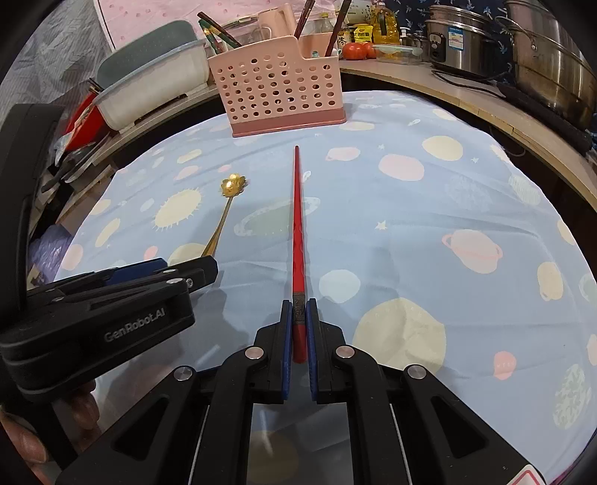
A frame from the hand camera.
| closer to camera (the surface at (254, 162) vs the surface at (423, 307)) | the surface at (423, 307) |
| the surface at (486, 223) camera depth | 14.4 cm |
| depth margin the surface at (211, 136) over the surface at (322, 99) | 8.5 cm |
